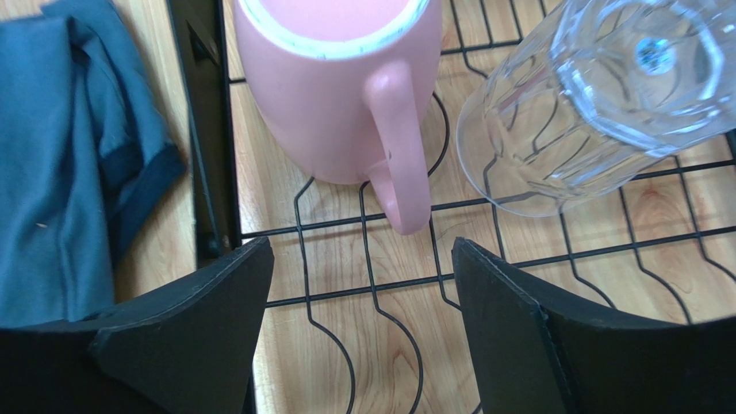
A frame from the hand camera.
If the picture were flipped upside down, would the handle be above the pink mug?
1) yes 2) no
1) yes
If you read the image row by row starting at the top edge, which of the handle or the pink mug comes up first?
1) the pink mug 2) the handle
1) the pink mug
